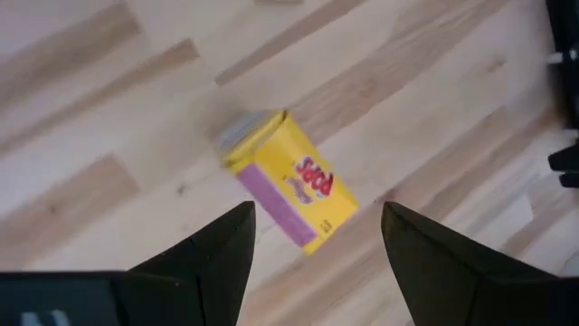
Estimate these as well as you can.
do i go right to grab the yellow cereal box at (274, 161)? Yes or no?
no
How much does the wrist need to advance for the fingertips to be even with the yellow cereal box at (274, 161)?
1.4 in
